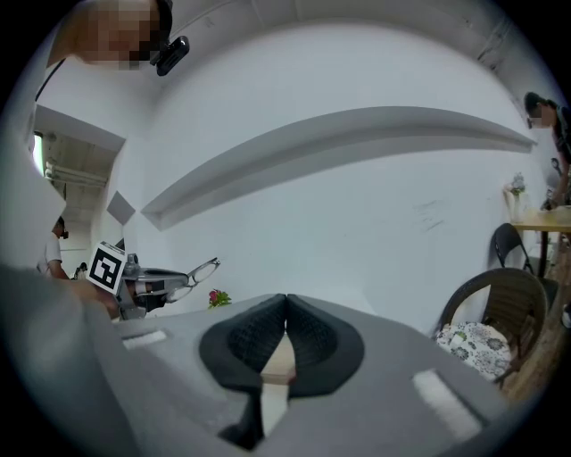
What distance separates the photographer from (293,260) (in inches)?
23.36

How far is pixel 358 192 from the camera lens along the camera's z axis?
1.765 ft

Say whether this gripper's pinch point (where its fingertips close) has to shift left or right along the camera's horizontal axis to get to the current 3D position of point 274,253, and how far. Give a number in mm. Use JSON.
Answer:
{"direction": "left", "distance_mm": 50}

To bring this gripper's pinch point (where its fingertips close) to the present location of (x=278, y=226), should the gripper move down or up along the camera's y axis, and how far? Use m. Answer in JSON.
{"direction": "up", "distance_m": 0.059}

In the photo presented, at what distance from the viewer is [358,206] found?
0.537 meters

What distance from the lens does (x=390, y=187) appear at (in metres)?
0.505

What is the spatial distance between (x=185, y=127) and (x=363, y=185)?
104.7cm

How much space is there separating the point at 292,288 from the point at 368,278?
0.349 metres

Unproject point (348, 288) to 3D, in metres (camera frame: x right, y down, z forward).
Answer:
(0.274, 0.272, 0.537)

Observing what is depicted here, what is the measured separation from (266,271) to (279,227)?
0.730 ft

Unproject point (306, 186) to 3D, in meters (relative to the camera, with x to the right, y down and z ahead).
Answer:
(0.089, -0.187, 0.588)

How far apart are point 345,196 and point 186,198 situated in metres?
0.926

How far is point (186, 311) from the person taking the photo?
2.455 ft

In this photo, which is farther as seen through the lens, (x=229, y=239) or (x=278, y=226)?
(x=229, y=239)

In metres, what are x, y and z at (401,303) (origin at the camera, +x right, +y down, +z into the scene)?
(0.546, 0.365, 0.476)

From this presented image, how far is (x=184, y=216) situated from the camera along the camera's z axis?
2.461 ft

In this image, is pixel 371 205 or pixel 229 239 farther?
pixel 229 239

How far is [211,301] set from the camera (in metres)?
0.558

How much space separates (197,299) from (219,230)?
1.638 ft

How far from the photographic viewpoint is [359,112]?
40.3 cm

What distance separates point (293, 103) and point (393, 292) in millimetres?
932

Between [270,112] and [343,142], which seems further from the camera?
[343,142]

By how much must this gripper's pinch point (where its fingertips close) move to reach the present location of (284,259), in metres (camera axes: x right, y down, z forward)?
(-0.004, 0.092, 0.496)

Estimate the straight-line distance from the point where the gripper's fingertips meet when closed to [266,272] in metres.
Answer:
0.545

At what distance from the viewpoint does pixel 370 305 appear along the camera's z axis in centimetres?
51.0

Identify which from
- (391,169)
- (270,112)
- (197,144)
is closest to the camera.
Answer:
(270,112)

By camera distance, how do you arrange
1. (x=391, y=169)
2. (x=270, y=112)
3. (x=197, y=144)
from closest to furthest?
(x=270, y=112)
(x=391, y=169)
(x=197, y=144)
